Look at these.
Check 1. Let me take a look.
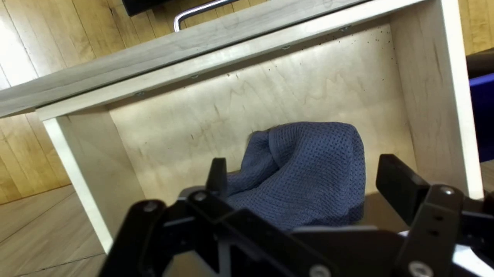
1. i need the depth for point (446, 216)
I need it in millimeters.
95 millimeters
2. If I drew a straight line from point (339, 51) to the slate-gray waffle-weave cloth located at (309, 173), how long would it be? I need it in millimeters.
143 millimeters
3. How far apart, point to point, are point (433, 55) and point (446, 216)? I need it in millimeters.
202 millimeters
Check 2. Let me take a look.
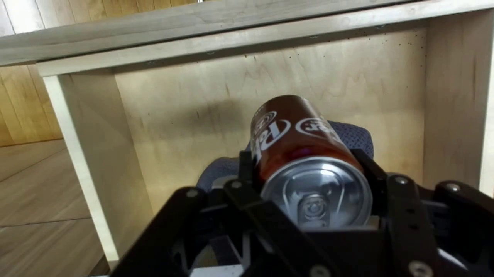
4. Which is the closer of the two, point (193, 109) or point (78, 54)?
point (78, 54)
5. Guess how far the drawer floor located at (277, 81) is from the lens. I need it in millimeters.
316 millimeters
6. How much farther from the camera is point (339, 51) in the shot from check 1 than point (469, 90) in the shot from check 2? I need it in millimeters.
88 millimeters
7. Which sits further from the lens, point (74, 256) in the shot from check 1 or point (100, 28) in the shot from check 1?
point (100, 28) in the shot from check 1
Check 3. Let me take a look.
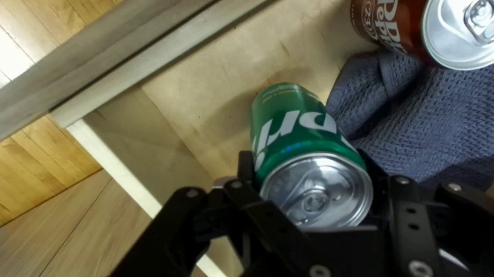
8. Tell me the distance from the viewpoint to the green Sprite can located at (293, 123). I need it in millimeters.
152 millimeters
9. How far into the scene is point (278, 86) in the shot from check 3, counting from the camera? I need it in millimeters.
205 millimeters
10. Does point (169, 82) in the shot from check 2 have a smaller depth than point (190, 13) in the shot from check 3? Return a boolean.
false
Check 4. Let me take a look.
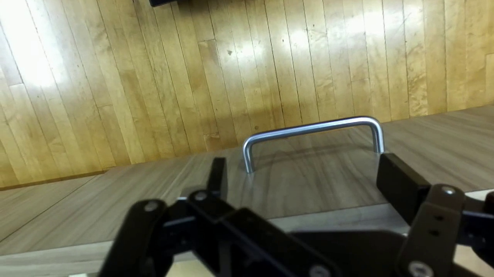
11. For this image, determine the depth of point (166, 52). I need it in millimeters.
925 millimeters
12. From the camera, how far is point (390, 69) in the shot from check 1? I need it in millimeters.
323 millimeters
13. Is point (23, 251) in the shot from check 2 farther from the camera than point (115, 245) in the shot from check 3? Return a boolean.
false
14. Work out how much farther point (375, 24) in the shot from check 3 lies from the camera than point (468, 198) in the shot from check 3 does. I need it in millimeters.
73 millimeters
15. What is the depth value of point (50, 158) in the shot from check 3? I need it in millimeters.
1150 millimeters
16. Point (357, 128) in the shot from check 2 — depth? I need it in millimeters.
284 millimeters
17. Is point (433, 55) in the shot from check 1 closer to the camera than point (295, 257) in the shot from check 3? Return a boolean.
false
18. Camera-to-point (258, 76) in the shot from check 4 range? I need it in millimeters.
913 millimeters
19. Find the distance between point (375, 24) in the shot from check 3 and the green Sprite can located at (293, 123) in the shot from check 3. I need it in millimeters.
93 millimeters
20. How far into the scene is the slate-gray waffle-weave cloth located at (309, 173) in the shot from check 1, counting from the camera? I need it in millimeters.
300 millimeters
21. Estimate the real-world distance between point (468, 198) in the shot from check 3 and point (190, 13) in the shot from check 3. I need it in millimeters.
139 millimeters
